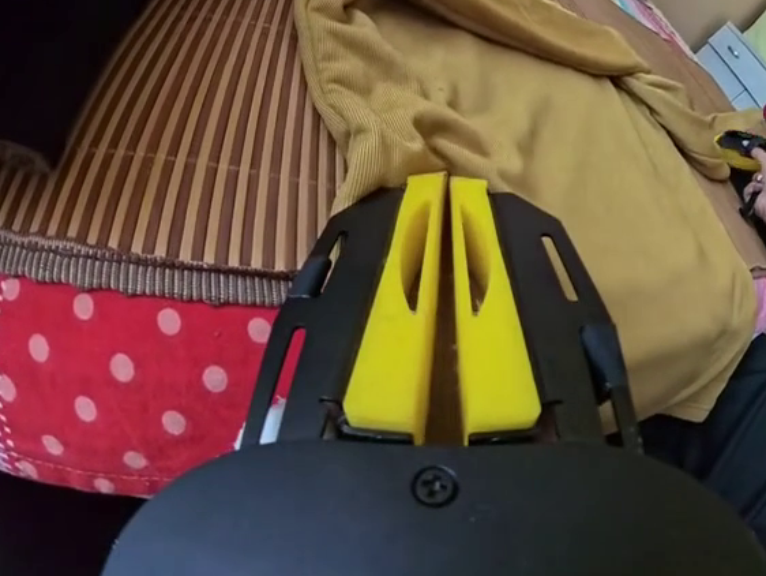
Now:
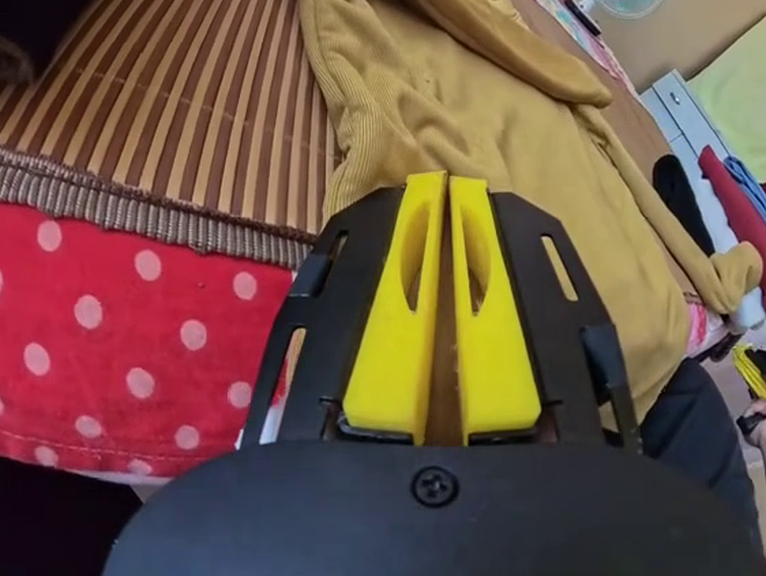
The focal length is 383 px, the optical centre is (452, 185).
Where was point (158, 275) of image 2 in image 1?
[179, 329]
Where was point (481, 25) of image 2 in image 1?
[500, 15]
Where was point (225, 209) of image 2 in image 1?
[235, 262]
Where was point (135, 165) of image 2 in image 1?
[150, 233]
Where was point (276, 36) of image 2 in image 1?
[278, 74]
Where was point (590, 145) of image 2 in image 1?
[640, 119]
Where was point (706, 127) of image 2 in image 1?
out of view
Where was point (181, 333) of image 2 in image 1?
[204, 378]
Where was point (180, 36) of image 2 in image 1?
[182, 96]
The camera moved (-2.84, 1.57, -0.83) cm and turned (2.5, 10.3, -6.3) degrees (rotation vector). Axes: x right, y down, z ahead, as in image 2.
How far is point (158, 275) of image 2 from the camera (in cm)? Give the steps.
In image 1: (179, 329)
Lens distortion: too large to triangulate
Depth by eye: about 9.7 cm
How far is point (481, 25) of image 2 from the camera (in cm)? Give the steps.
In image 1: (500, 15)
Lens distortion: too large to triangulate
Depth by eye: about 34.2 cm
